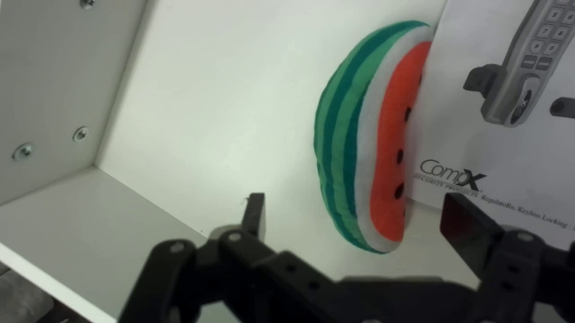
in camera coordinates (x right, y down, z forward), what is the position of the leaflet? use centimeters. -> (11.9, -1.3, 18.6)
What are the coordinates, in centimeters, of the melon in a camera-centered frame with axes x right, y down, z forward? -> (3.0, -1.2, 15.1)
